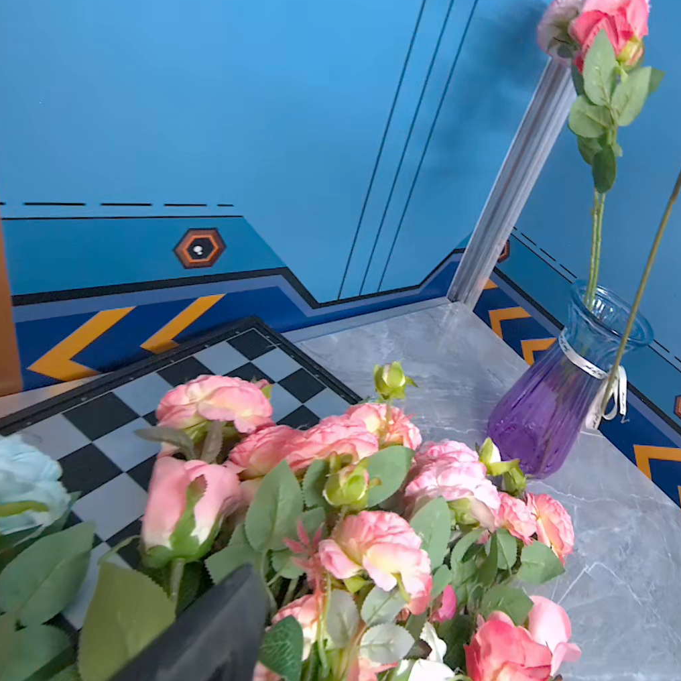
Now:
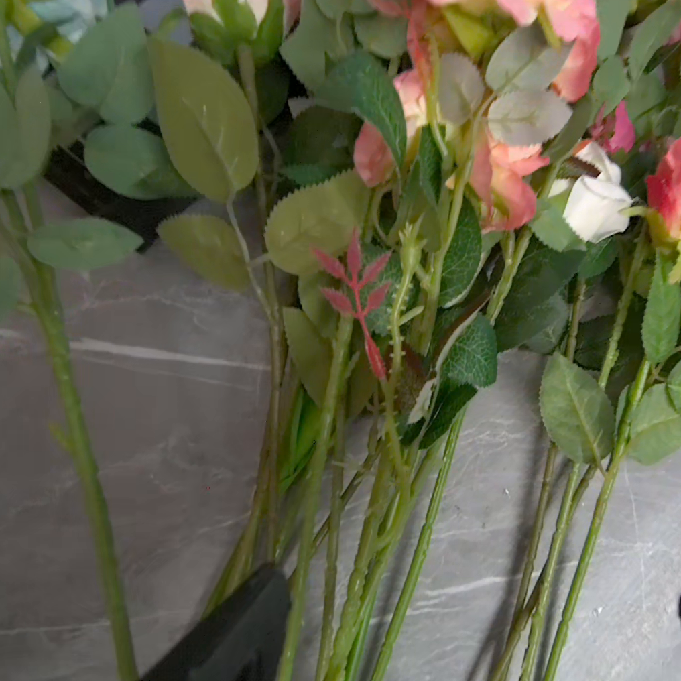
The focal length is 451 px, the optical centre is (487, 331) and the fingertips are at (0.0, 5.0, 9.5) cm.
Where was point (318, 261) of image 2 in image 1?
out of view
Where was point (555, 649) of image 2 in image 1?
out of view
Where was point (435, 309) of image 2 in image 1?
out of view
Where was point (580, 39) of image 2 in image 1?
[421, 591]
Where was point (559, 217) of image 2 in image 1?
out of view
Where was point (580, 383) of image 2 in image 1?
out of view
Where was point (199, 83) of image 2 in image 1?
[137, 604]
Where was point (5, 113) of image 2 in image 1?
out of view
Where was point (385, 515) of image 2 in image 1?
out of view
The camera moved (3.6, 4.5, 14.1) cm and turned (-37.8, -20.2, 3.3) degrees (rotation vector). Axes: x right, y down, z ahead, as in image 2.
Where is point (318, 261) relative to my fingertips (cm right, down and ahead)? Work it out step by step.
In image 1: out of view, so can't triangulate
Depth by eye ~ 19.3 cm
Right of the camera ~ -7.2 cm
Down from the camera ~ -2.8 cm
Offset = (right, down, depth) - fingertips = (-7.2, -2.8, 19.3) - (0.0, 5.0, 9.5) = (-7.2, -7.8, 9.8) cm
Would closing now pinch that exact spot? no
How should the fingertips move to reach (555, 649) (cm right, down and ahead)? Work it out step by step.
In image 1: out of view, so can't triangulate
Depth by eye ~ 21.3 cm
Right of the camera ~ 3.2 cm
Down from the camera ~ 14.1 cm
Offset = (right, down, depth) - fingertips = (3.2, 14.1, 21.3) - (0.0, 5.0, 9.5) = (3.2, 9.1, 11.8) cm
Would closing now pinch that exact spot? no
